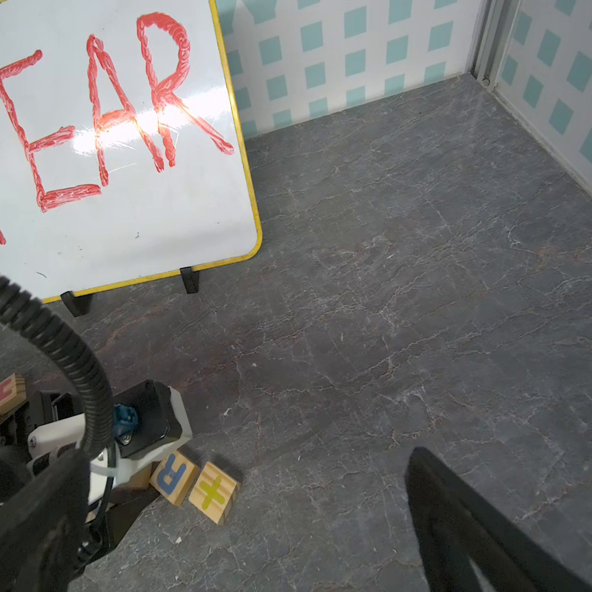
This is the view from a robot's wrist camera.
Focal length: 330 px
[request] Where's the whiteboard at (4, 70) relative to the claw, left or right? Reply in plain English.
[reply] I'd say left.
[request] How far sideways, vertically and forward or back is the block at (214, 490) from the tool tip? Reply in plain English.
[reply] Shift 2.8 cm left, 16.0 cm down and 10.2 cm forward.
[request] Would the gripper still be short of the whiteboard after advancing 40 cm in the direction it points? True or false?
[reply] false
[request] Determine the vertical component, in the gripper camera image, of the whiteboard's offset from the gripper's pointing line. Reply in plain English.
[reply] About 12.1 cm up.
